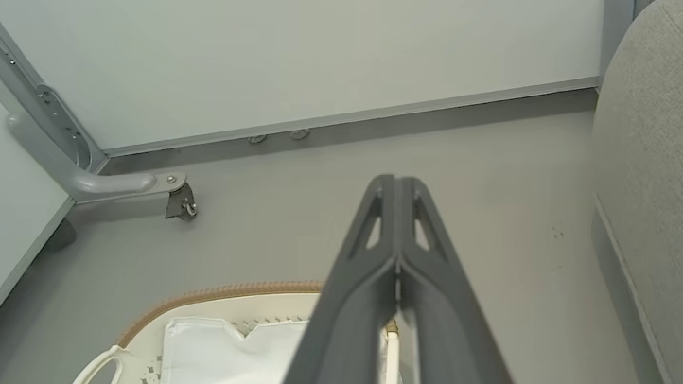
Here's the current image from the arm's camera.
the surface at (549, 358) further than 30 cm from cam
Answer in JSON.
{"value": true}
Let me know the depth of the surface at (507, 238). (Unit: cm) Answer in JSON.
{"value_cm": 65.8}
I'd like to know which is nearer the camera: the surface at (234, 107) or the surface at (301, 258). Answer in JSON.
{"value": "surface at (301, 258)"}
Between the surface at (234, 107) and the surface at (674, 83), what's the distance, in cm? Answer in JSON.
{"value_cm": 73.2}
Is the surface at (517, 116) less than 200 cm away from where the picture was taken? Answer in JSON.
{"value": true}
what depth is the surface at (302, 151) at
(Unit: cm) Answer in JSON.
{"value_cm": 96.8}
